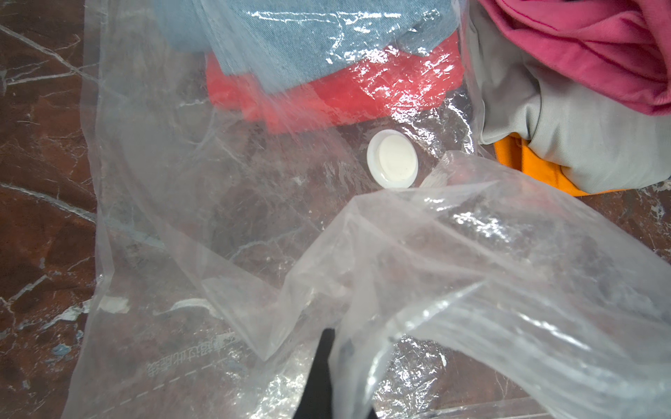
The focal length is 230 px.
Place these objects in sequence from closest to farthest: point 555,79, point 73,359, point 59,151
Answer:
1. point 73,359
2. point 59,151
3. point 555,79

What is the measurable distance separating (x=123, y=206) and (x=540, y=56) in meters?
0.412

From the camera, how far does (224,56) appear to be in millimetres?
193

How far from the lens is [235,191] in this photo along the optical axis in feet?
0.728

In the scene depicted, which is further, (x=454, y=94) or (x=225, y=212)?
(x=454, y=94)

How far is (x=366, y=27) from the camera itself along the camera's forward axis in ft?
0.629

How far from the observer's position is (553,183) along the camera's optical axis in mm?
281

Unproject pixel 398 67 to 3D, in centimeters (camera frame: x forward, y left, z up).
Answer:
(22.8, -6.2, 12.8)

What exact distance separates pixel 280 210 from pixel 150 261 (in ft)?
0.375

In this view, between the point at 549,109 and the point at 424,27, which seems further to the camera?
the point at 549,109

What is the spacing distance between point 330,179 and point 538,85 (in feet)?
0.791

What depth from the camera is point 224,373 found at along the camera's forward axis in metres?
0.190

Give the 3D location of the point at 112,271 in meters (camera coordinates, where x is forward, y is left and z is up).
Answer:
(0.191, 0.181, -0.049)

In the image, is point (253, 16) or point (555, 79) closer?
point (253, 16)

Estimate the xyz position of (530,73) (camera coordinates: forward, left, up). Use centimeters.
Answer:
(25.6, -21.4, 13.7)

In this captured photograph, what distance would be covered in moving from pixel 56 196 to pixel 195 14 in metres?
0.182

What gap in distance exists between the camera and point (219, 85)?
8.19 inches

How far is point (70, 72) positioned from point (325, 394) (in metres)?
0.335

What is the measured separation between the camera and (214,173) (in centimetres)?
22.1

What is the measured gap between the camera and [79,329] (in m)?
0.179

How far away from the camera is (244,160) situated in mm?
229

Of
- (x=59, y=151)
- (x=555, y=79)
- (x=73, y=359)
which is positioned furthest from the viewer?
(x=555, y=79)

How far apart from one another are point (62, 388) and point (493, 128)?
1.481 ft
